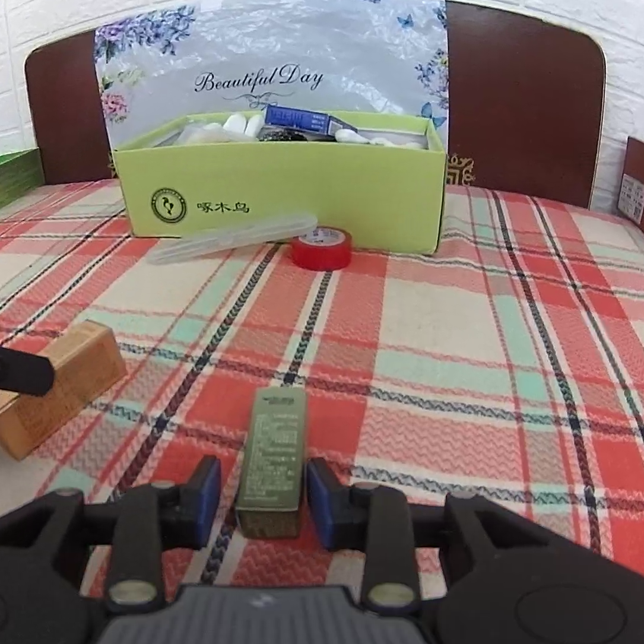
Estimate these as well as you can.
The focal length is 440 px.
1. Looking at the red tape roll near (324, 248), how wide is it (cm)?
Around 4.6 centimeters across.
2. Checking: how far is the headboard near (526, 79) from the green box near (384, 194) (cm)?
Straight line: 31.4 centimeters.
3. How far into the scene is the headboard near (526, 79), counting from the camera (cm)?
Approximately 37.7 centimeters.
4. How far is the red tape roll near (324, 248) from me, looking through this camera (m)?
Its depth is about 0.310 meters.
